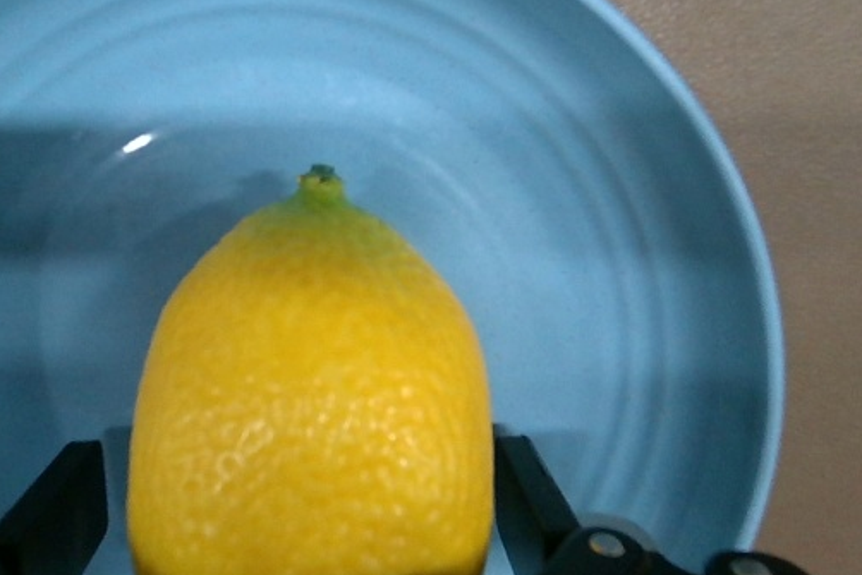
If the blue plate seen at [114, 78] were pushed a little toward the right edge of the frame, would it get farther from the centre?
No
Should a rope on the blue plate seen at [114, 78] be pulled rightwards to centre it in the frame?
Yes
